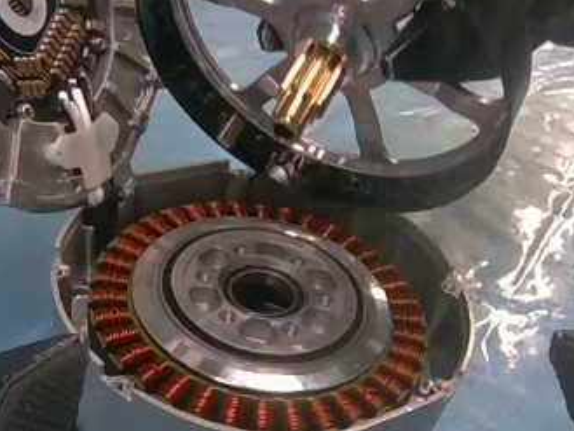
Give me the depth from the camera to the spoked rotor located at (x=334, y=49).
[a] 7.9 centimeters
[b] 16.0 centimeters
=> [b]
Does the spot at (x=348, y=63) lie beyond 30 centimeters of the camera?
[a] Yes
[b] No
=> [b]
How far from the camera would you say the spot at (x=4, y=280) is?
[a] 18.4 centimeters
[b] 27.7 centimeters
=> [a]
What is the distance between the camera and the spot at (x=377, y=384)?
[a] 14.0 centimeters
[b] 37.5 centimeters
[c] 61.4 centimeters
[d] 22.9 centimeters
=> [a]
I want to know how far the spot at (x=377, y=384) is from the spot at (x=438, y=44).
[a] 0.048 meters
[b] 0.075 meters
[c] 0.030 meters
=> [b]
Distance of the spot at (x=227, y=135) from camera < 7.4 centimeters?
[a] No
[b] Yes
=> [a]
